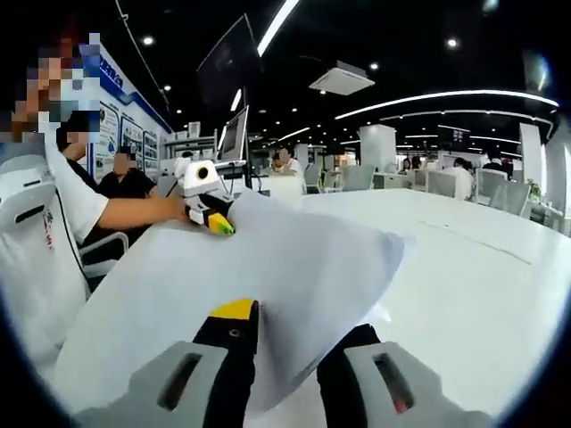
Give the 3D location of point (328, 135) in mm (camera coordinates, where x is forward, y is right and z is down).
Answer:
(5548, 1375, -2609)

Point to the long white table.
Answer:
[482,285]

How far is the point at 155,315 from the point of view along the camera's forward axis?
0.377ft

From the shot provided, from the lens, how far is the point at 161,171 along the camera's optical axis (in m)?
3.75

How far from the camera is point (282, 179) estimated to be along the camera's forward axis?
2.14 m

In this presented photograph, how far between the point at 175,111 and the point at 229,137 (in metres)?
4.84

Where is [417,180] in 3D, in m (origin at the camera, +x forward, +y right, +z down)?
(2.807, 2.420, -0.670)

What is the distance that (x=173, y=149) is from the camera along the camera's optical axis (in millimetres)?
4519

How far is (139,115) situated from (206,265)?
12.303 feet

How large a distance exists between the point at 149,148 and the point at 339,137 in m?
5.42

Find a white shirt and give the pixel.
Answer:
(45, 232)

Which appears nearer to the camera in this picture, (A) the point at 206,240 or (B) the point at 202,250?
(B) the point at 202,250

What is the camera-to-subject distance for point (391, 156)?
6075mm

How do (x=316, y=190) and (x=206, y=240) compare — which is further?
(x=316, y=190)

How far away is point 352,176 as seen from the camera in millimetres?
2546

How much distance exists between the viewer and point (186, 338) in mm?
99

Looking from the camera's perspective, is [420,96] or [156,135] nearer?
[420,96]

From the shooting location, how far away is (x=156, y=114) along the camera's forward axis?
9.988 ft

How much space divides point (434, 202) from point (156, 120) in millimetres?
5030
